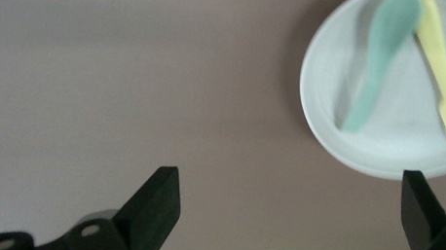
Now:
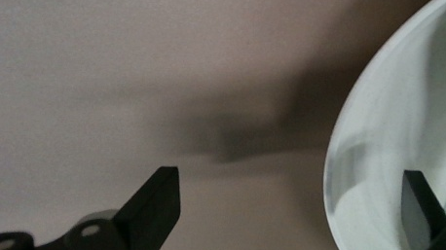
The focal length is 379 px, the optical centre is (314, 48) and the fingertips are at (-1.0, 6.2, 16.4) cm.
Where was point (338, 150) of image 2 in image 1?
[310, 59]
